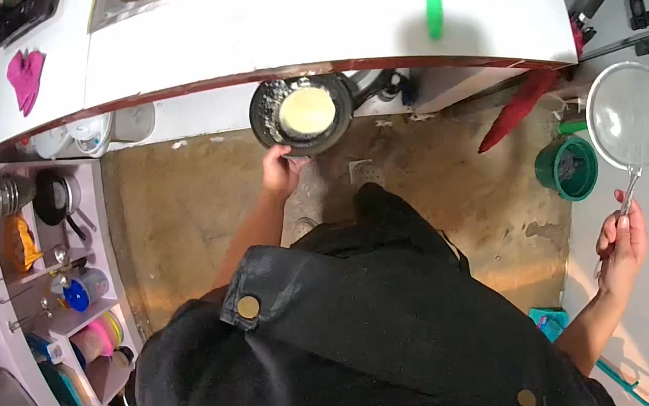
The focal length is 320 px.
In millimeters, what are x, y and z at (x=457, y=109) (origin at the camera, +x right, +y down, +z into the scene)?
(541, -380, 1177)

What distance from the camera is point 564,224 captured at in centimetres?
123.6

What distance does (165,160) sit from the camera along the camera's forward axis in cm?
130.0

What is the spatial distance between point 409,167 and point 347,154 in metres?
0.271

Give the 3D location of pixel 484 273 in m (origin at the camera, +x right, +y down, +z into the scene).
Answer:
(0.757, 0.358, 1.368)

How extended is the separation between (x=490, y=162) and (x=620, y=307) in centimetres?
112.4

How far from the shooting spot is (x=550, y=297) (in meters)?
1.277

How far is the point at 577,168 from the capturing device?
976 mm

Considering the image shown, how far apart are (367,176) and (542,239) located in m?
0.896

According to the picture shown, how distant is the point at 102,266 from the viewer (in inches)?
51.36

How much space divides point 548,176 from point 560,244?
0.354 meters

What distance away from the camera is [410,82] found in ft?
3.650

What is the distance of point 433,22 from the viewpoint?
0.370m

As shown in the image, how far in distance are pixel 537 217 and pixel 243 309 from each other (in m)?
1.454

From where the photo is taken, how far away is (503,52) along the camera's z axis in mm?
377

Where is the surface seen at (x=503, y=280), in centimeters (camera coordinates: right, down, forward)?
(83.0, 38.7, 129.8)

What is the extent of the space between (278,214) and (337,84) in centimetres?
26.7

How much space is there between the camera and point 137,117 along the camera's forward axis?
106.7 cm
